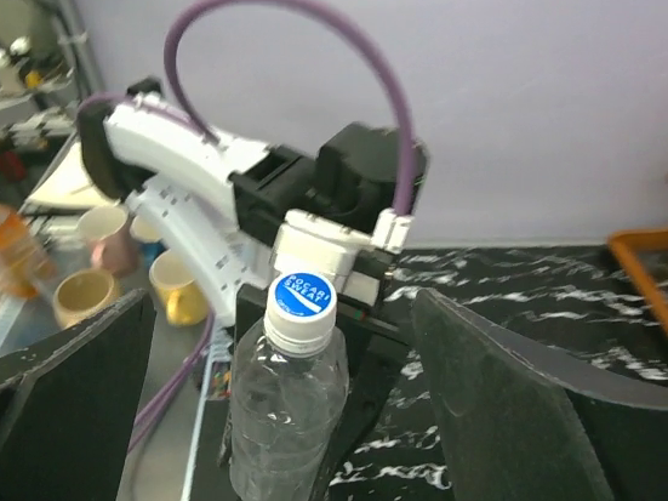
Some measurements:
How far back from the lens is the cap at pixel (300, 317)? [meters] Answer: It's about 0.189 m away.
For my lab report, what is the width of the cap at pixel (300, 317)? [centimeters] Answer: About 2.9 cm, judging by the image.
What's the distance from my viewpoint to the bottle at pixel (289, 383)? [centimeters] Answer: Approximately 21.1 cm.
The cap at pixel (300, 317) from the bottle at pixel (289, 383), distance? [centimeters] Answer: About 4.1 cm, straight-line.
